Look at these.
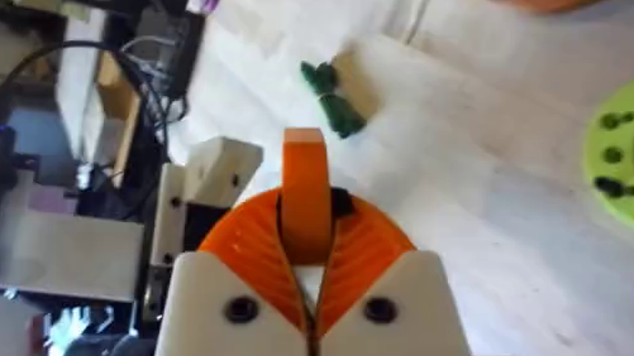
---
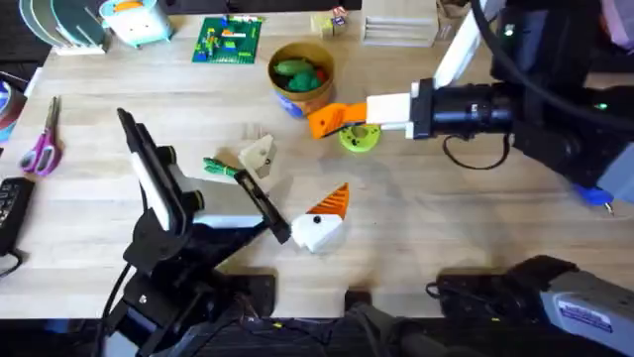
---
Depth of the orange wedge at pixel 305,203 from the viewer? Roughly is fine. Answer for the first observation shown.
181 millimetres
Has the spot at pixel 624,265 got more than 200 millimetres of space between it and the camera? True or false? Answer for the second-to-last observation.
True
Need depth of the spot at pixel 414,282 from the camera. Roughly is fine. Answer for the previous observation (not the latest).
144 millimetres
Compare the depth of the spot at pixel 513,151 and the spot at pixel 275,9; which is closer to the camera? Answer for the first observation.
The spot at pixel 513,151
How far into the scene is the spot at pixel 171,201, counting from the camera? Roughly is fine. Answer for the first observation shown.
320 millimetres
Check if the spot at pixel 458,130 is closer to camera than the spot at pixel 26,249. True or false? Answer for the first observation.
False
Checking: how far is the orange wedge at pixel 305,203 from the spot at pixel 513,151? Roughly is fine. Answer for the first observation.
202 millimetres
